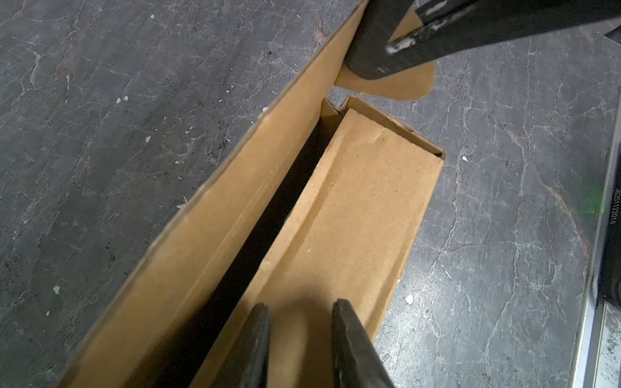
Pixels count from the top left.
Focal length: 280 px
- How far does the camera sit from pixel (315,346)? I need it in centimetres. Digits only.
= 10.0
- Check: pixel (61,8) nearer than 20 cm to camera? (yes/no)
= no
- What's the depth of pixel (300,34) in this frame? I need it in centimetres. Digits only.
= 32.7
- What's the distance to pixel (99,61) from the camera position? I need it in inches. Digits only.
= 11.1
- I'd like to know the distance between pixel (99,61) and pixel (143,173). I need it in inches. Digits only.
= 5.3
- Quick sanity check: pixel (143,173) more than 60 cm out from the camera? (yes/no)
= no
